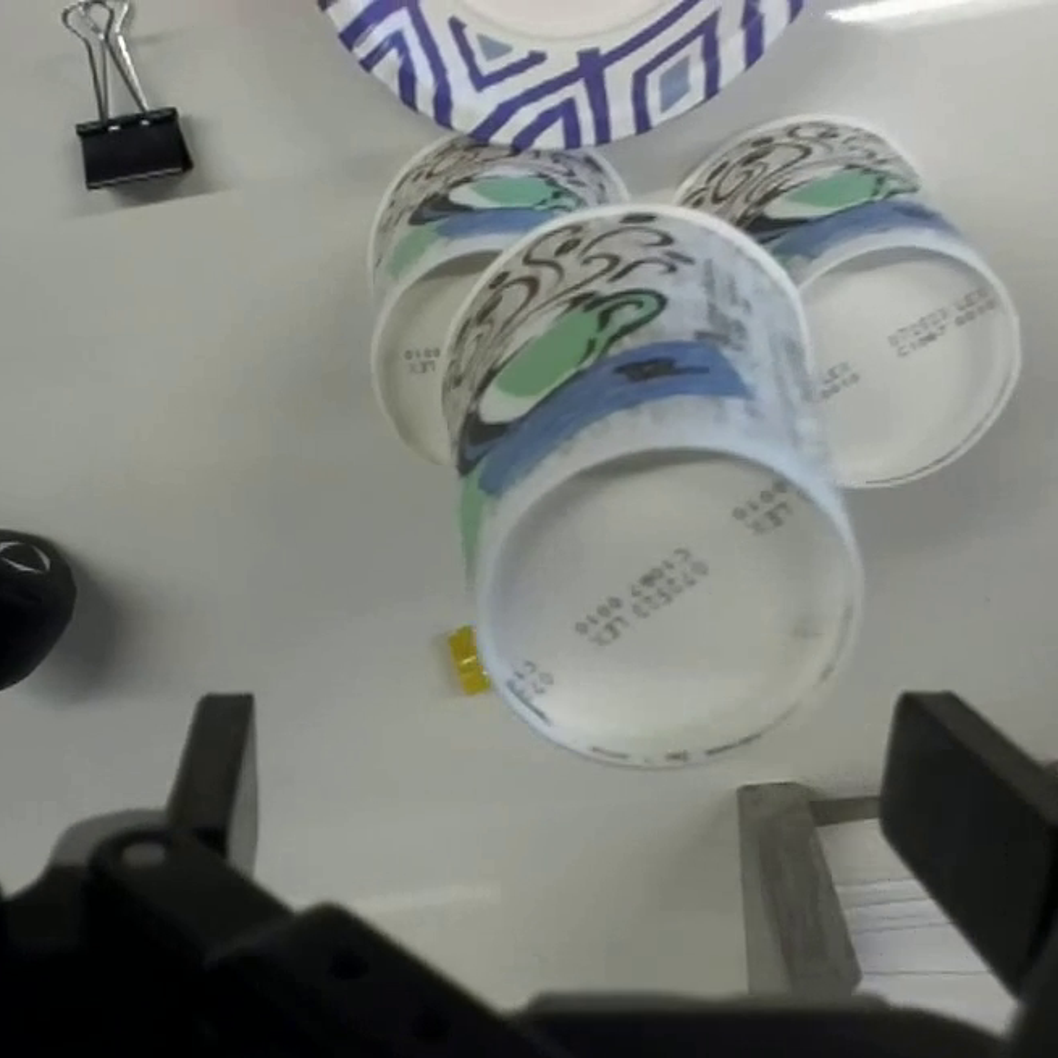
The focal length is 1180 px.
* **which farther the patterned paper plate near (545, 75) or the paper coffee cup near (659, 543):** the patterned paper plate
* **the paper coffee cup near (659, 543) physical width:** 5.8 centimeters
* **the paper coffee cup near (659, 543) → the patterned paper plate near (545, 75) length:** 20.9 centimeters
